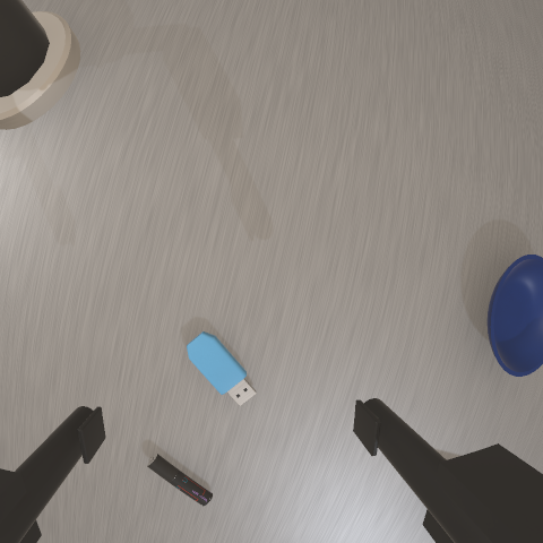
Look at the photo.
For a straight-on approach to the bowl near column 525, row 315, shift the end effector 21.4 centimeters to the right and 2.3 centimeters up.
For the fingertips to be even with the plug, the arm must advance 6.2 centimeters.
The distance from the fingertips to the battery is 9.7 centimeters.
